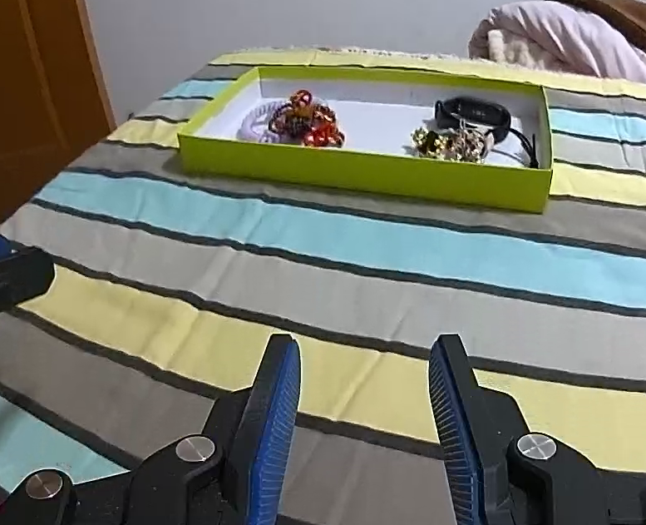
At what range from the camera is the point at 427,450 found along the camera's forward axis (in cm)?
20.6

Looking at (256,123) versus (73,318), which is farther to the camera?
(256,123)

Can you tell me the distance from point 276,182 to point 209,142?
0.194ft

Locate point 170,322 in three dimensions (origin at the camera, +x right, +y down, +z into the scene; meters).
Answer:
(-0.086, 0.034, 0.279)

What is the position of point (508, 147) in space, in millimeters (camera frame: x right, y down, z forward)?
(147, -90, 380)

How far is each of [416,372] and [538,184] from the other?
15.2 cm

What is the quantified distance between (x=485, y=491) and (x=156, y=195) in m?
0.35

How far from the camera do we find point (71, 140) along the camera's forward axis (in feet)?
3.74

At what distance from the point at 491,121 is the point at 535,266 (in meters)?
0.18

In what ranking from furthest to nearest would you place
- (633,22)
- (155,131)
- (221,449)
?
(633,22), (155,131), (221,449)

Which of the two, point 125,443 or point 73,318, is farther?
point 73,318

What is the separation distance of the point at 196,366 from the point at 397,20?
136.4cm

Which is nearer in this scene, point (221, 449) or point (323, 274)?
point (221, 449)

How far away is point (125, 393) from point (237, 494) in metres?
0.19

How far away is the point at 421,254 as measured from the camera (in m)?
0.30

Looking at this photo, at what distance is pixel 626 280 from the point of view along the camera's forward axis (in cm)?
26.3

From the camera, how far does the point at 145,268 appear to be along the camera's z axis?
12.43 inches

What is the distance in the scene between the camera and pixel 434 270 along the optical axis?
0.951 feet

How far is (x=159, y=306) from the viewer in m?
0.29

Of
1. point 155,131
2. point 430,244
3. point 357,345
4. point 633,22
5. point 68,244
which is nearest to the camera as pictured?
point 357,345

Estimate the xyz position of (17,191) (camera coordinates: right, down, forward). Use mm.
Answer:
(-863, -180, 1242)

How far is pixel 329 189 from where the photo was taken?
36.1 centimetres

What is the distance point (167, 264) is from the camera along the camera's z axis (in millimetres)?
316
